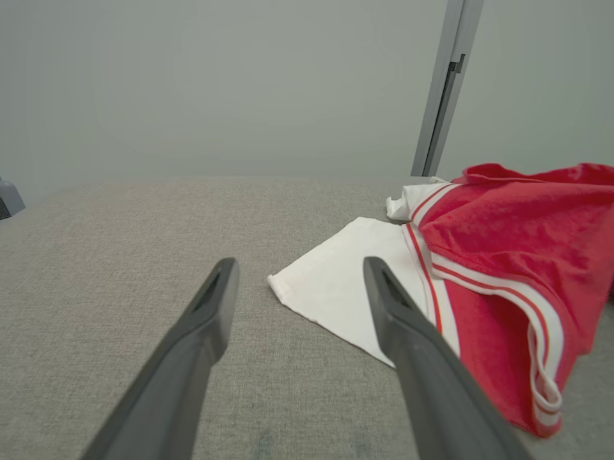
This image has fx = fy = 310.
pixel (116, 129) → pixel (499, 395) length (metres) = 0.776
range to pixel (588, 294) (metres) = 0.175
depth to pixel (442, 122) (metres) = 0.692
depth of pixel (84, 429) (metres) = 0.153
